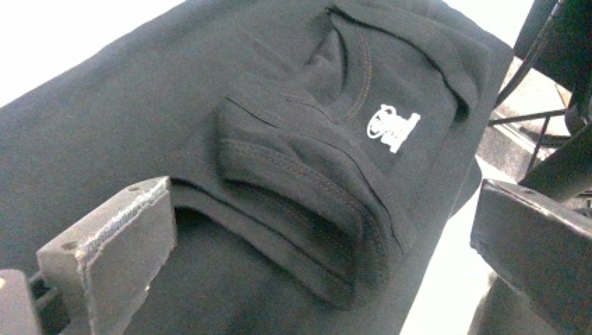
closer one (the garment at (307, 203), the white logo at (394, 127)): The garment.
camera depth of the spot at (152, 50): 182 millimetres.
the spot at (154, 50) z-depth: 182 millimetres.
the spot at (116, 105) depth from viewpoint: 161 millimetres.
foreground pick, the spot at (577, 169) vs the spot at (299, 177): The spot at (299, 177).
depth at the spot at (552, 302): 66 millimetres.
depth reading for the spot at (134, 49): 179 millimetres.
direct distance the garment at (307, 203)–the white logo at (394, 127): 87 millimetres.
